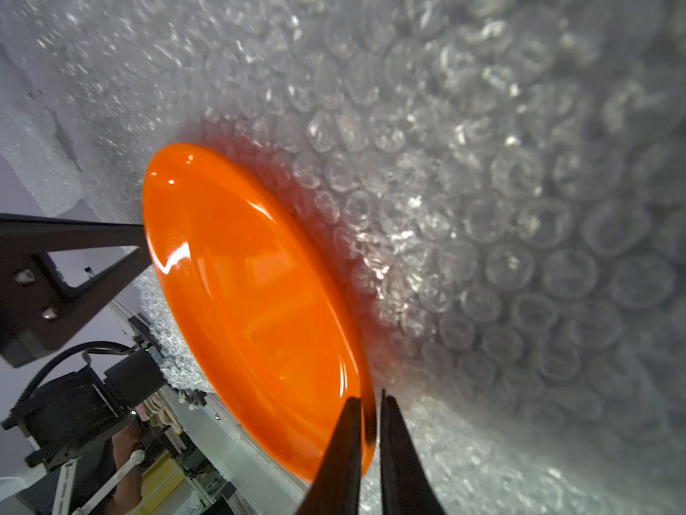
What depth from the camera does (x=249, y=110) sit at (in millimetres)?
89

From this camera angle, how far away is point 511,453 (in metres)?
0.092

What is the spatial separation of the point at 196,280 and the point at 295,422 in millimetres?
89

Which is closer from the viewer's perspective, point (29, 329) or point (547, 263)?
point (547, 263)

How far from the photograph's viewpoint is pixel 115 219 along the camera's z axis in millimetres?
248

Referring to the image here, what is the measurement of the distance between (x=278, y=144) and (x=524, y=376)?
9.4cm

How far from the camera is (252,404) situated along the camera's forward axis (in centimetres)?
17.1

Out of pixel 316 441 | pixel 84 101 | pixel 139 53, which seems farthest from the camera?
pixel 84 101

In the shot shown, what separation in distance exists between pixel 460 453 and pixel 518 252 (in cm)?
8.6

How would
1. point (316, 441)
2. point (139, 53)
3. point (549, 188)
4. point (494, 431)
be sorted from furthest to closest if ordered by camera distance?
point (316, 441), point (139, 53), point (494, 431), point (549, 188)

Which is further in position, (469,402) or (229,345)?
(229,345)

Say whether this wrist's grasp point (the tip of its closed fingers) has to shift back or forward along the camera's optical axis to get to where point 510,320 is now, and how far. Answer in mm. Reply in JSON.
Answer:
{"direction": "back", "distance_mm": 25}

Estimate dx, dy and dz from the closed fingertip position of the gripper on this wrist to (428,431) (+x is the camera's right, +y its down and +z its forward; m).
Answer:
(0.028, 0.016, 0.020)

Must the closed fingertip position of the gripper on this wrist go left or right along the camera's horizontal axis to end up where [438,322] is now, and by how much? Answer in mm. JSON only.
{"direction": "right", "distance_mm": 22}

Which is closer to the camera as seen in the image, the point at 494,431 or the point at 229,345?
the point at 494,431

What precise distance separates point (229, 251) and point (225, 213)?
2.1 centimetres

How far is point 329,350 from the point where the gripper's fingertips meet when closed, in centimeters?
3.2

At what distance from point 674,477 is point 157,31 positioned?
18.7 centimetres

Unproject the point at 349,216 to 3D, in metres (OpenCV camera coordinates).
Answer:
(0.002, -0.011, 0.085)

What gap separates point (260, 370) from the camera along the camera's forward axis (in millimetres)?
167

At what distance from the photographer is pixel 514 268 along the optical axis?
6.4 cm

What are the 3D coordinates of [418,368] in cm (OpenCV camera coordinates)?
(2.7, 3.7, 10.2)

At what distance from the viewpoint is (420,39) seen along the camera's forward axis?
0.178 ft

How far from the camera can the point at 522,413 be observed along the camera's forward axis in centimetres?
8.2

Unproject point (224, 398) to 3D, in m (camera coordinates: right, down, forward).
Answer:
(-0.071, 0.079, 0.181)

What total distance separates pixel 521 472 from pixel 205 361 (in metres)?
0.168

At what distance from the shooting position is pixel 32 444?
34.0cm
